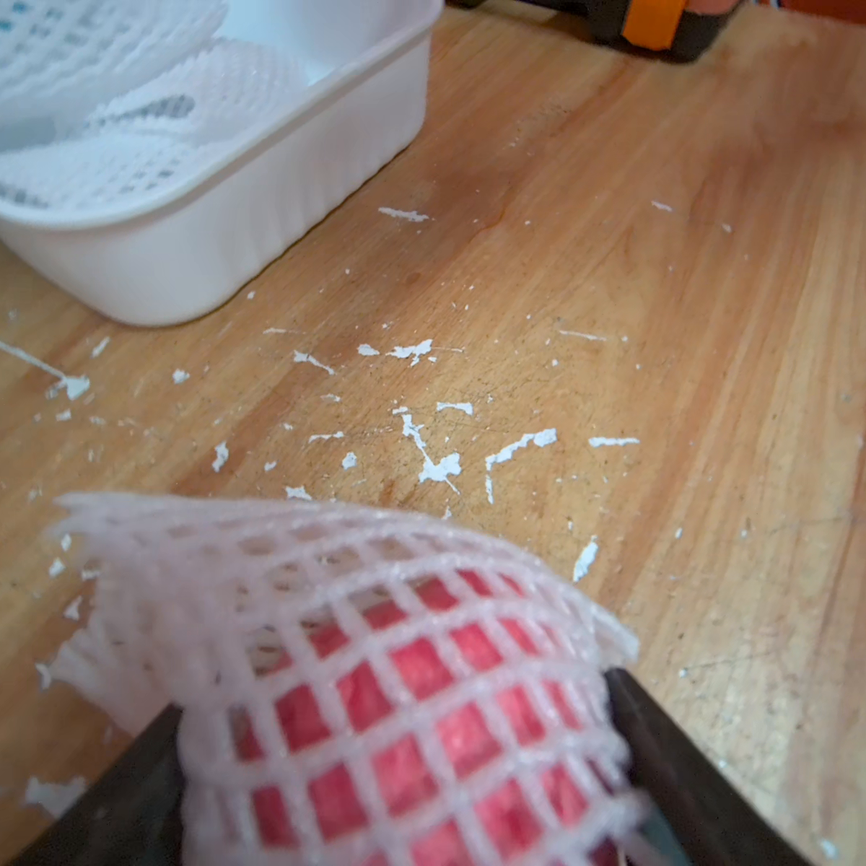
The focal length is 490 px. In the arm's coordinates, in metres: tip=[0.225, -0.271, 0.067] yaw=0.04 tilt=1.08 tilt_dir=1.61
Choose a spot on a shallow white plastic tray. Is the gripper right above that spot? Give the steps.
Shallow white plastic tray: pixel (154, 260)
Going straight down, the gripper lands at: (417, 721)
Gap right in the picture ~ -0.098 m
Gap up in the picture ~ 0.139 m
Picture right, in the arm's axes = (cos(yaw), sin(yaw)) = (cos(0.04), sin(0.04)) = (0.999, 0.040)
Picture up, in the arm's axes = (-sin(yaw), cos(yaw)) = (-0.040, 0.999)
Move = gap right * picture right + gap up * picture up = -0.098 * (0.999, 0.040) + 0.139 * (-0.040, 0.999) = (-0.103, 0.135) m
New position = tip + move = (0.225, -0.271) + (-0.103, 0.135) = (0.122, -0.136) m
Length of the move = sqrt((-0.103)**2 + 0.135**2) = 0.170 m
Lined up (within 0.02 m)? 0.170 >= 0.02, so no
